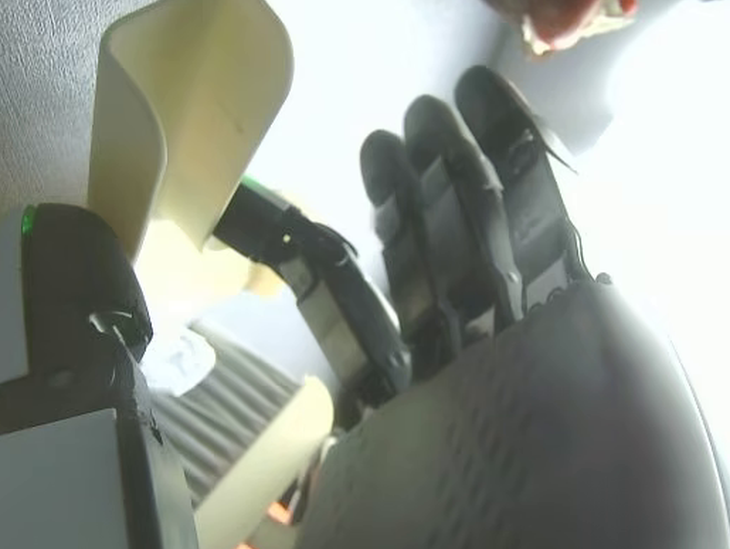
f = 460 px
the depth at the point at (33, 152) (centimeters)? about 14.7 cm
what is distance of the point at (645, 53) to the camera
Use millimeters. about 273 mm
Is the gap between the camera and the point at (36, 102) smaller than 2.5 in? no
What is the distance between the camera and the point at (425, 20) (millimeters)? about 244 mm
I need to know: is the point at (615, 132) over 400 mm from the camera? no
